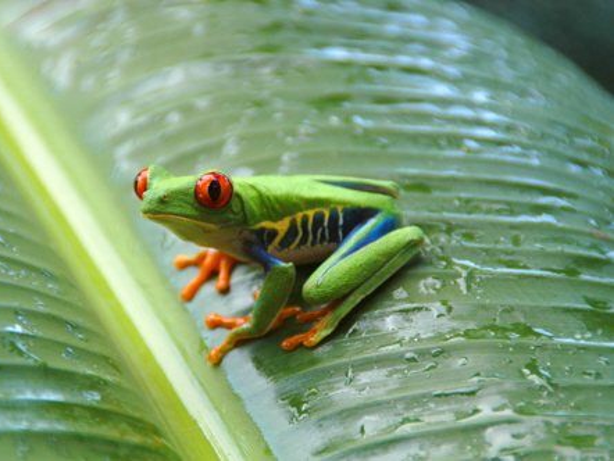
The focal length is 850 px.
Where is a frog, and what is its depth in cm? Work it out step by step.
Location: (284, 242)
Endpoints: (142, 214), (409, 258)
Size in pixels = √((409 − 142)² + (258 − 214)²) = 271 px
Actual size ≈ 5.0 cm
Depth = focal length × actual size / size in pixels = 850 × 5.0 / 271 = 15.7 cm
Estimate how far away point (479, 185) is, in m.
0.167
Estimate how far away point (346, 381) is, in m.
0.139
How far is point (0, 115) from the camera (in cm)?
17.7
